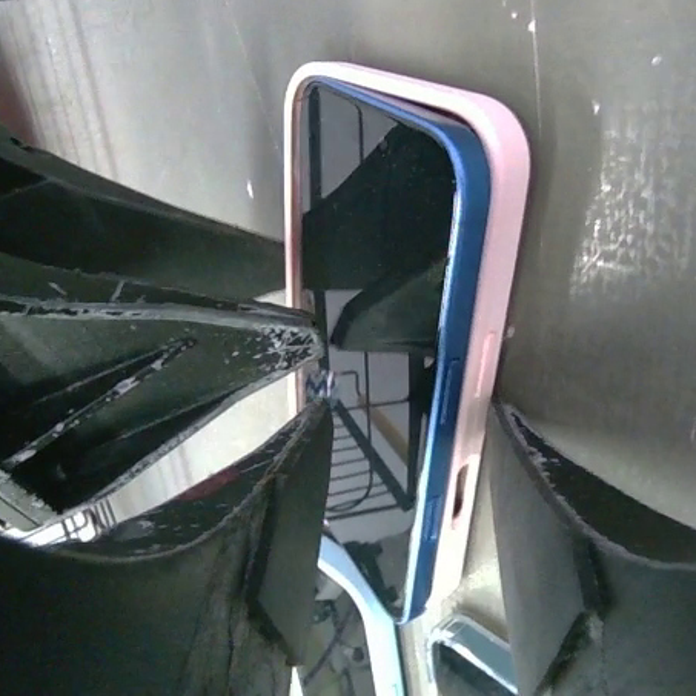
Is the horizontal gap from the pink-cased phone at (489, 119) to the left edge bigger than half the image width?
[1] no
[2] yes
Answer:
2
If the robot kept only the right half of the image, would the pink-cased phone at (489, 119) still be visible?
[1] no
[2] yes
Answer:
2
